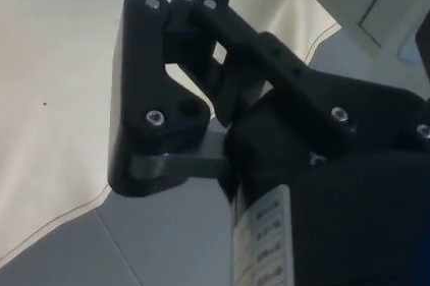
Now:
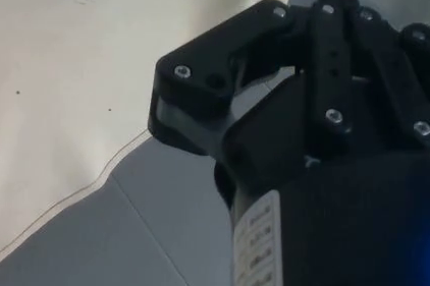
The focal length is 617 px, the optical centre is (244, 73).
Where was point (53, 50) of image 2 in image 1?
[83, 65]
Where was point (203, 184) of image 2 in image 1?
[182, 210]
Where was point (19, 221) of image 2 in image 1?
[18, 233]
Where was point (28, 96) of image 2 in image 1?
[51, 108]
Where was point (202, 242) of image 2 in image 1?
[177, 269]
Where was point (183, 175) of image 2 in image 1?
[163, 199]
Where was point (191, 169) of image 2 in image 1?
[171, 194]
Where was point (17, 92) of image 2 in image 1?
[43, 104]
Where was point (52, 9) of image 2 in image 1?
[90, 26]
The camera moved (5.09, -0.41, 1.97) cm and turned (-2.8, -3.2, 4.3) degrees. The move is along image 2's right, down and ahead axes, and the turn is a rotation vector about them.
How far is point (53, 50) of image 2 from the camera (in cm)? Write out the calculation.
In image 1: (83, 65)
Lens distortion: small
Without the rotation = (83, 65) rotated by (2.8, 3.2, -4.3) degrees = (118, 46)
Shift in x = 118 − 53 = 65 px
Pixels from centre = 118 − 244 = -126 px
Depth = (focal length × move right − pixels from centre × move ahead) / shift = (617 × 5.09 − (-126) × 1.97) / 65 = (3140.53 − (-248.22)) / 65 = 3388.75 / 65 = 52.1 cm
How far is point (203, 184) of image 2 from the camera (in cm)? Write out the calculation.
In image 1: (182, 210)
Lens distortion: small
Without the rotation = (182, 210) rotated by (2.8, 3.2, -4.3) degrees = (226, 181)
Shift in x = 226 − 203 = 23 px
Pixels from centre = 226 − 244 = -18 px
Depth = (focal length × move right − pixels from centre × move ahead) / shift = (617 × 5.09 − (-18) × 1.97) / 23 = (3140.53 − (-35.46)) / 23 = 3175.99 / 23 = 138.1 cm
